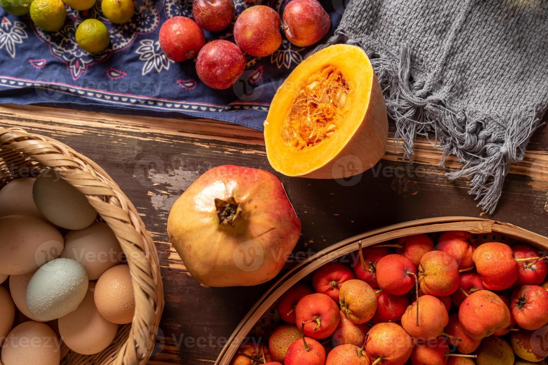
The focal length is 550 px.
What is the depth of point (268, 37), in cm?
45.0
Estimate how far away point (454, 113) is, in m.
0.46
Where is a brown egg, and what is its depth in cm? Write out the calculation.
Position in the image: (87, 327)
Edge pixels: (89, 282), (89, 354)
Apparent span = 354 − 282 = 72 px
Actual span ≈ 5.1 cm
Distance from the camera = focal length × actual span ÷ apparent span = 550 × 5.1 ÷ 72 = 39.0 cm
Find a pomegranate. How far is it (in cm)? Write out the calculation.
Position in the image: (234, 227)
Edge pixels: (169, 237), (296, 217)
Apparent span = √((296 − 169)² + (237 − 217)²) = 129 px
Actual span ≈ 9.2 cm
Distance from the camera = focal length × actual span ÷ apparent span = 550 × 9.2 ÷ 129 = 39.2 cm
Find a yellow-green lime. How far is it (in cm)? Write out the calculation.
Position in the image: (93, 36)
Edge pixels: (81, 22), (104, 50)
Apparent span = √((104 − 81)² + (50 − 22)²) = 36 px
Actual span ≈ 2.9 cm
Distance from the camera = focal length × actual span ÷ apparent span = 550 × 2.9 ÷ 36 = 44.3 cm
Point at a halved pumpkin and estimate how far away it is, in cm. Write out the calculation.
Position in the image: (327, 116)
Edge pixels: (297, 175), (361, 50)
Apparent span = √((361 − 297)² + (175 − 50)²) = 140 px
Actual span ≈ 10.6 cm
Distance from the camera = focal length × actual span ÷ apparent span = 550 × 10.6 ÷ 140 = 41.6 cm
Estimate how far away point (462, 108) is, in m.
0.46
